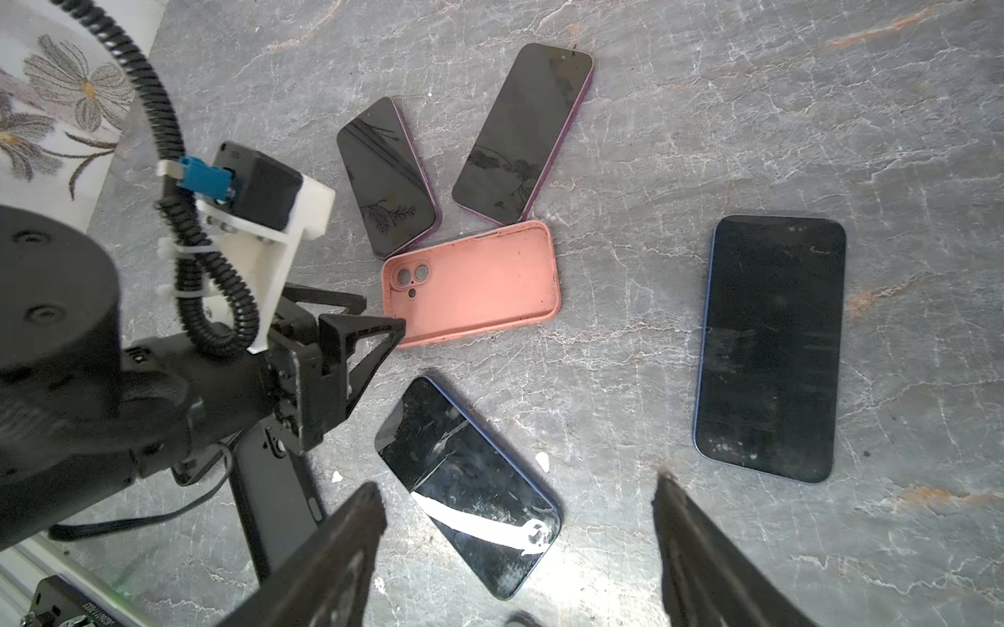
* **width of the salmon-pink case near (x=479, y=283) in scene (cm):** 7.6
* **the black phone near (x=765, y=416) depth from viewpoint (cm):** 20.8
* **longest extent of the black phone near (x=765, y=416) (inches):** 5.7
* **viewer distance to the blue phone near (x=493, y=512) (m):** 0.252
